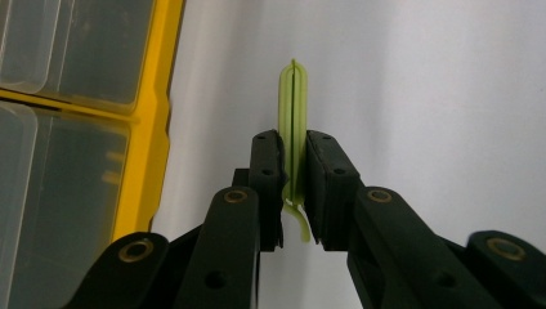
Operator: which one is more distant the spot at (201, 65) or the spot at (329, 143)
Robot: The spot at (201, 65).
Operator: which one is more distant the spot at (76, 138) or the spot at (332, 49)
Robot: The spot at (332, 49).
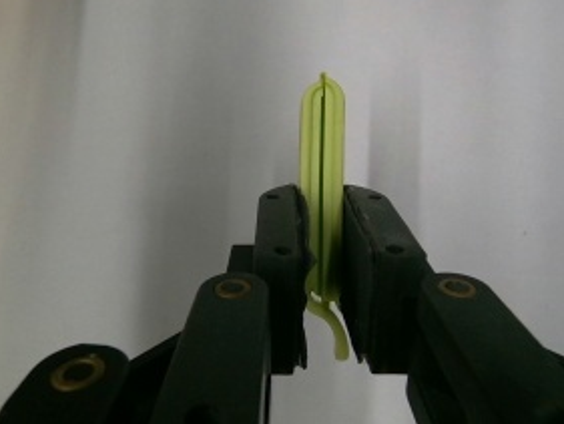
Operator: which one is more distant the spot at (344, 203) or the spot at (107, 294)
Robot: The spot at (107, 294).
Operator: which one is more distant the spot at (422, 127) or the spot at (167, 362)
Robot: The spot at (422, 127).
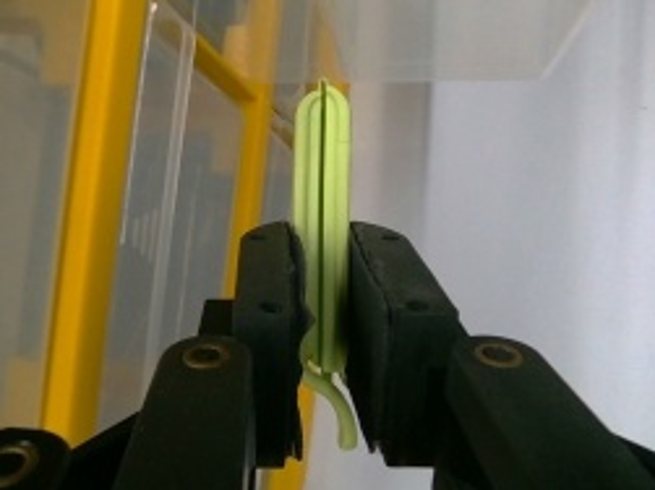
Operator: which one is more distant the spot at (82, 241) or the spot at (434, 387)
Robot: The spot at (82, 241).
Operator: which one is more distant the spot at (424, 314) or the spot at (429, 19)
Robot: The spot at (429, 19).
